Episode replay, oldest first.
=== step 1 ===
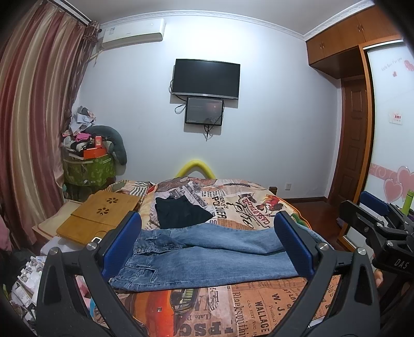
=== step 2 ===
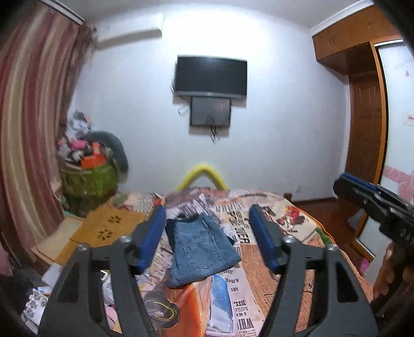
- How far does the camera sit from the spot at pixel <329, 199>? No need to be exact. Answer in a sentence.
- The distance from the camera to the spot at pixel <329, 199> is 2.0 m.
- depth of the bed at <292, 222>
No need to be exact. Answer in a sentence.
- The bed at <292, 222> appears at a camera distance of 0.7 m.
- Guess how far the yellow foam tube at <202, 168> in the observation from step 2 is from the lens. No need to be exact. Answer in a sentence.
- The camera sees the yellow foam tube at <202, 168> in the observation from step 2 at a depth of 1.7 m.
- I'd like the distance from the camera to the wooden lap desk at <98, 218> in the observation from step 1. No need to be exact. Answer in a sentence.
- By my estimate, the wooden lap desk at <98, 218> in the observation from step 1 is 0.7 m from the camera.
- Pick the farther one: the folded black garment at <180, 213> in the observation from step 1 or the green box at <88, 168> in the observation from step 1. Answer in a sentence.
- Of the folded black garment at <180, 213> in the observation from step 1 and the green box at <88, 168> in the observation from step 1, the one sitting further away is the green box.
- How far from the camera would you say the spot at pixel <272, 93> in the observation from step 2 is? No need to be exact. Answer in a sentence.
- Relative to the camera, the spot at pixel <272, 93> in the observation from step 2 sits at a depth of 1.6 m.
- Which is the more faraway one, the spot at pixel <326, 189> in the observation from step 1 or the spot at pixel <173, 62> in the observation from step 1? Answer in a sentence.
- Out of the spot at pixel <326, 189> in the observation from step 1 and the spot at pixel <173, 62> in the observation from step 1, the one further from the camera is the spot at pixel <326, 189> in the observation from step 1.
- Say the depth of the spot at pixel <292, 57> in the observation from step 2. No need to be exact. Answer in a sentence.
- The camera depth at the spot at pixel <292, 57> in the observation from step 2 is 1.5 m.
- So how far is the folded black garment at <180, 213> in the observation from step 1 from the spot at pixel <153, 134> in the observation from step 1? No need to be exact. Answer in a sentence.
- Taking depth into account, the folded black garment at <180, 213> in the observation from step 1 and the spot at pixel <153, 134> in the observation from step 1 are 1.3 m apart.
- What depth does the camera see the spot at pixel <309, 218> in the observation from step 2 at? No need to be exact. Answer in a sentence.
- The distance from the camera to the spot at pixel <309, 218> in the observation from step 2 is 0.7 m.
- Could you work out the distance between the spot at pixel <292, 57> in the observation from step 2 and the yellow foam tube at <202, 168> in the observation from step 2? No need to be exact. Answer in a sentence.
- Going straight from the spot at pixel <292, 57> in the observation from step 2 to the yellow foam tube at <202, 168> in the observation from step 2 covers 1.8 m.
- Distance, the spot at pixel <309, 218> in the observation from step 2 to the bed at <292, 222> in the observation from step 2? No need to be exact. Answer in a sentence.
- The actual distance between the spot at pixel <309, 218> in the observation from step 2 and the bed at <292, 222> in the observation from step 2 is close to 0.1 m.
